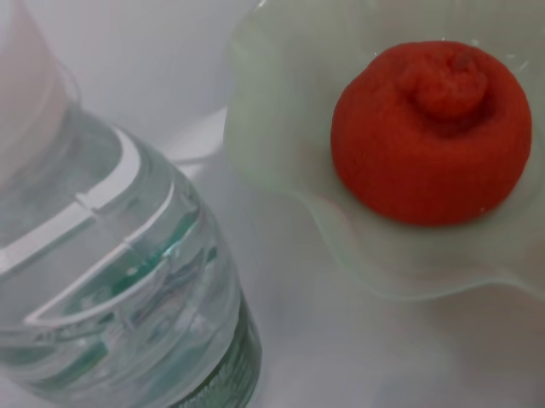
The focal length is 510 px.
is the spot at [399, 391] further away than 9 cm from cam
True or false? true
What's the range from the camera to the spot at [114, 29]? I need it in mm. about 332 mm
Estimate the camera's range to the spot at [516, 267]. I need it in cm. about 22.6 cm
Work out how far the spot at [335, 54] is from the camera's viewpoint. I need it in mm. about 272 mm
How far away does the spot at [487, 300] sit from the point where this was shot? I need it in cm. about 22.0 cm
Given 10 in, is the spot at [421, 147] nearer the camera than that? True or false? true
